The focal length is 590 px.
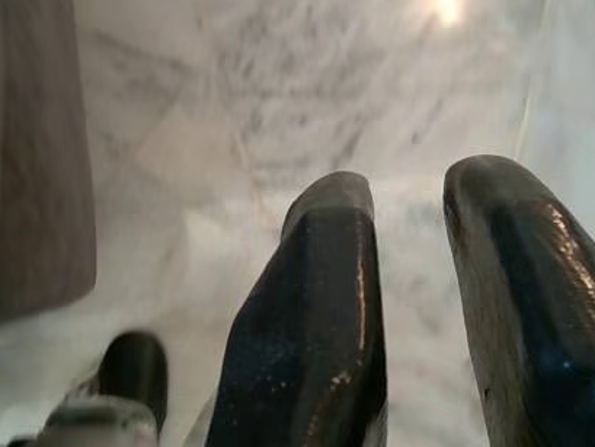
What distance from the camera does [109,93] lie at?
65.6 cm

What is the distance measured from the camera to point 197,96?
670 millimetres

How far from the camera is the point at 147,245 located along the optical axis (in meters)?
0.652

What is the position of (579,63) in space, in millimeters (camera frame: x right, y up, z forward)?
(393, 223, 781)

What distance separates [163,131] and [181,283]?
0.565ft

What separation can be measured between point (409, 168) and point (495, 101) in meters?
0.154

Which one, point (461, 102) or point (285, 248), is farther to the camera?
point (461, 102)

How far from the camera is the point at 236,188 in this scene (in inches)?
26.52

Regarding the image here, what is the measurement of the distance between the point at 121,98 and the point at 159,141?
6.5 centimetres

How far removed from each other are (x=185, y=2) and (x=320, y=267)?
677mm

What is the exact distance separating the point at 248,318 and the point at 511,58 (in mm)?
781

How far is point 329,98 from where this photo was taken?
27.43 inches

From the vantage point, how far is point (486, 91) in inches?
29.21

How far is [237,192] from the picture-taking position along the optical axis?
0.674 meters

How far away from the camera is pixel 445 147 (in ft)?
2.383

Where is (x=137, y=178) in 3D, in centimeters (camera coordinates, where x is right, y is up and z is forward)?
(-18.0, 5.1, 65.7)

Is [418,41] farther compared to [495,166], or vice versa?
[418,41]

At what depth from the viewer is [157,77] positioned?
0.664 m

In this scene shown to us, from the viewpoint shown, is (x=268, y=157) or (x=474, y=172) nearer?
(x=474, y=172)

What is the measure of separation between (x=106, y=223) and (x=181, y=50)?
0.216m

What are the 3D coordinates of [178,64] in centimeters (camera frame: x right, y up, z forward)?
(-13.9, 18.4, 66.8)
